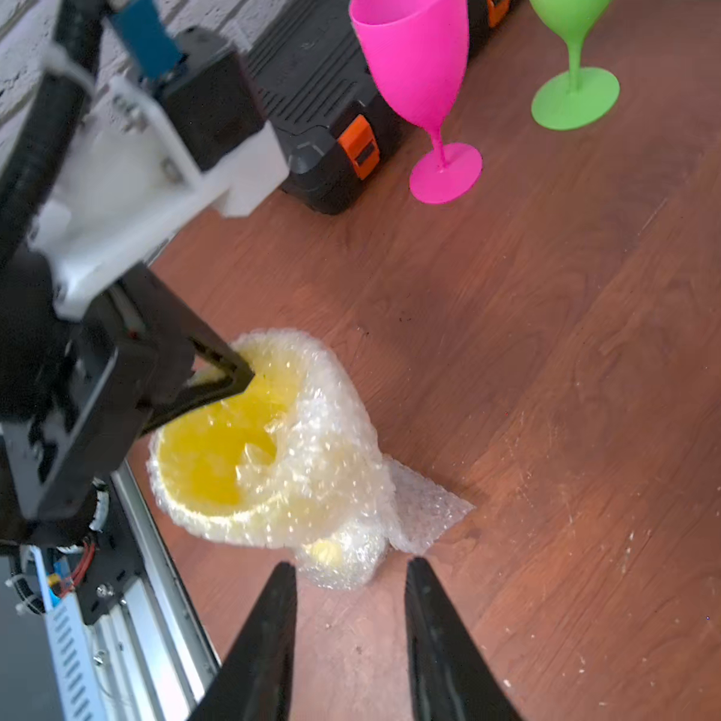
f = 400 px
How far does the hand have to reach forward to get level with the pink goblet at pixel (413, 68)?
313 mm or so.

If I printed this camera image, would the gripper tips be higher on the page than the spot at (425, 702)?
Yes.

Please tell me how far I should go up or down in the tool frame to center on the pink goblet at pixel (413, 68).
It's 134 mm up in the gripper's frame.

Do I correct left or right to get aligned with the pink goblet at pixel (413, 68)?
Right, as far as I can tell.

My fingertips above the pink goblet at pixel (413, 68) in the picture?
No.

